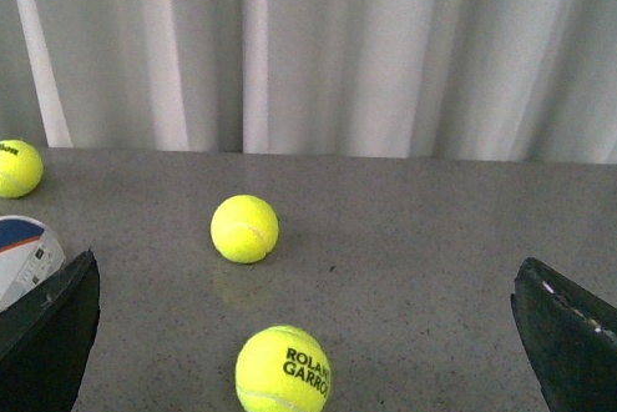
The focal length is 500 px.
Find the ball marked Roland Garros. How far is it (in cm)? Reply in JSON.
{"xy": [284, 377], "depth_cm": 33.2}
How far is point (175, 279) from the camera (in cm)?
48.8
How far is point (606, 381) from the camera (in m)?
0.08
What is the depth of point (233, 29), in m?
0.65
